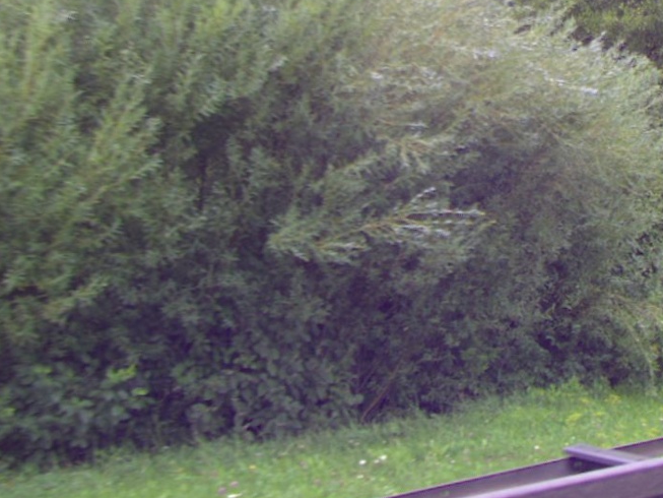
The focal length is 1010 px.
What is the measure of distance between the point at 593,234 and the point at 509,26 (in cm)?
259

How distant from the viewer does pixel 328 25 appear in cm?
796

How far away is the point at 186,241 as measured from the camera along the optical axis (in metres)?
7.85

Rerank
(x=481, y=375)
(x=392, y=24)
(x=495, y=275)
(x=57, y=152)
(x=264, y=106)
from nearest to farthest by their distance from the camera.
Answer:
(x=57, y=152), (x=264, y=106), (x=392, y=24), (x=495, y=275), (x=481, y=375)

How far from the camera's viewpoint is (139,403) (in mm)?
7508

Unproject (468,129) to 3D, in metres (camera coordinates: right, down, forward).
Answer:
(1.19, -0.99, 8.62)

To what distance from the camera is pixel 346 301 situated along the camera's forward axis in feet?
31.3

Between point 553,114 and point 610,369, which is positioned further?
point 610,369

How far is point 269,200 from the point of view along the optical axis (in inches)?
335

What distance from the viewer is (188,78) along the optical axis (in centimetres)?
716

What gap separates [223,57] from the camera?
25.0ft

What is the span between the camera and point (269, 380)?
8.40 m

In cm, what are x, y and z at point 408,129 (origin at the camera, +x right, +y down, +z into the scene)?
(59, -86, 755)

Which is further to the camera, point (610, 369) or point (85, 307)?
point (610, 369)

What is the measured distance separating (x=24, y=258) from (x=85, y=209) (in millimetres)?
496

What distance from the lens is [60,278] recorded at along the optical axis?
6.85 m

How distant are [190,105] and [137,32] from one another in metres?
0.65

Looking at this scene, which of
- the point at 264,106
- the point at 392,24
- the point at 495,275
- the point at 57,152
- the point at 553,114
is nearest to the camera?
the point at 57,152

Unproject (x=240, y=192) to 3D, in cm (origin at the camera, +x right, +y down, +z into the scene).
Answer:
(-70, -43, 806)

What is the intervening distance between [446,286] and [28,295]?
3.87 m

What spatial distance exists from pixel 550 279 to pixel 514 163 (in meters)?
1.68

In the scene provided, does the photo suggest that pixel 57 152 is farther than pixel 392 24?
No

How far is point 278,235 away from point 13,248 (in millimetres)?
1830
